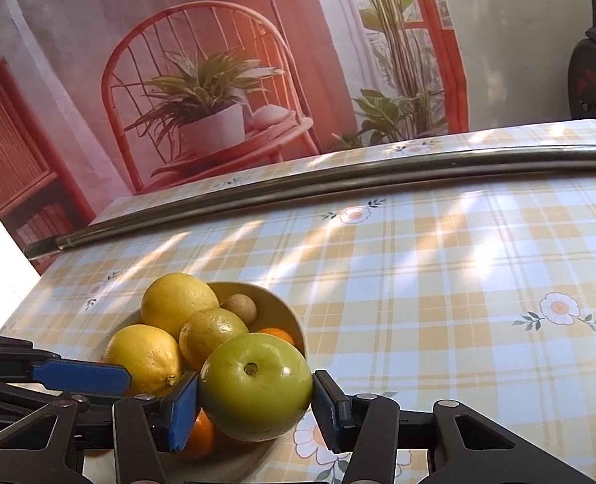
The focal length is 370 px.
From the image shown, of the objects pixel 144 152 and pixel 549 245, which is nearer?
pixel 549 245

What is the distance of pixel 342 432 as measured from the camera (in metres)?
0.093

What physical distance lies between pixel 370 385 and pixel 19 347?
209mm

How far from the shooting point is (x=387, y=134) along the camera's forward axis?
0.926 meters

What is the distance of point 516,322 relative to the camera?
8.41 inches

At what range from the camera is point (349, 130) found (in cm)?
89.3

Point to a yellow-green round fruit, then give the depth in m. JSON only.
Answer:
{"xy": [256, 386], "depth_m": 0.121}

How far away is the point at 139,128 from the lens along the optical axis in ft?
2.303

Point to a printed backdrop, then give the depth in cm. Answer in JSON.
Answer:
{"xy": [183, 66], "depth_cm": 67.9}

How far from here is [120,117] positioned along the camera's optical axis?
67.6 cm

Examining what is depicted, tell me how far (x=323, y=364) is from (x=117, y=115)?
0.670 m

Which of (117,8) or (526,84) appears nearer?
(117,8)

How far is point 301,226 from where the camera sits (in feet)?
1.273

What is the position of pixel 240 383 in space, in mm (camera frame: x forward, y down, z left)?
(121, 48, 19)

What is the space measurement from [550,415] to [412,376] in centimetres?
9.0

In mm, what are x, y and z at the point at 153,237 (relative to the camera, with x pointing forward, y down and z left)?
(480, -9, 192)

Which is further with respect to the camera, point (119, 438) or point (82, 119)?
point (82, 119)

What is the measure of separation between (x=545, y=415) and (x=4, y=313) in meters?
1.474

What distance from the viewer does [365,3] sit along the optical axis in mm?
750
